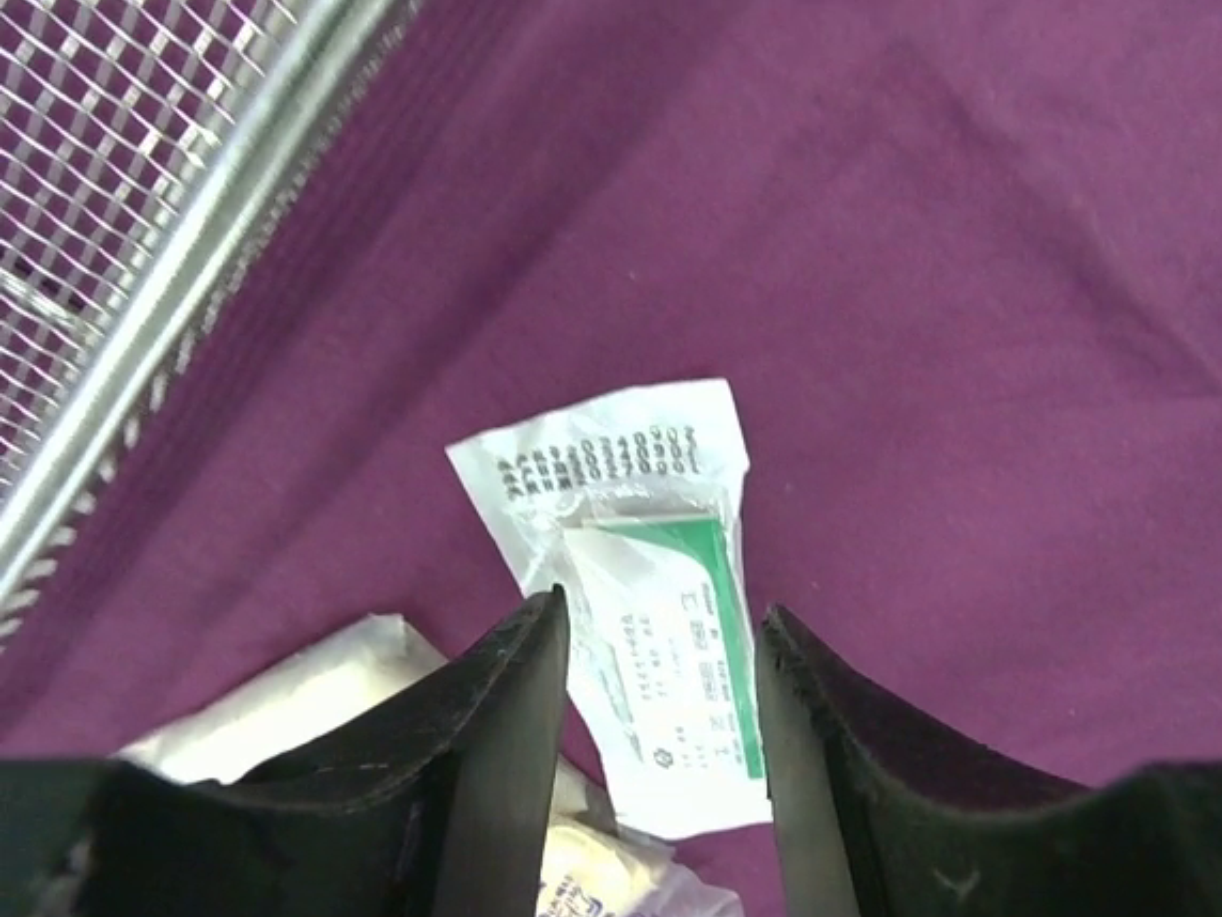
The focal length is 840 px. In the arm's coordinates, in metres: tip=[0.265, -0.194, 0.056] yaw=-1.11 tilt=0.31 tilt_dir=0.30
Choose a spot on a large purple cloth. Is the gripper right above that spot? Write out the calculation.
Large purple cloth: at (1013, 259)
Spot straight below the gripper: (652, 508)
Gap right in the image ~ 0.067 m
Gap up in the image ~ 0.053 m
Image right, in the arm's axes = (cos(yaw), sin(yaw)) = (cos(-1.11), sin(-1.11)) = (0.445, -0.896)
Image up, in the arm's axes = (-sin(yaw), cos(yaw)) = (0.896, 0.445)
Move = gap right * image right + gap up * image up = 0.067 * (0.445, -0.896) + 0.053 * (0.896, 0.445) = (0.077, -0.036) m
Target = tip + move = (0.265, -0.194) + (0.077, -0.036) = (0.342, -0.230) m
Length of the move = sqrt(0.077**2 + (-0.036)**2) = 0.085 m
Lined up (within 0.02 m)? 0.085 >= 0.02, so no
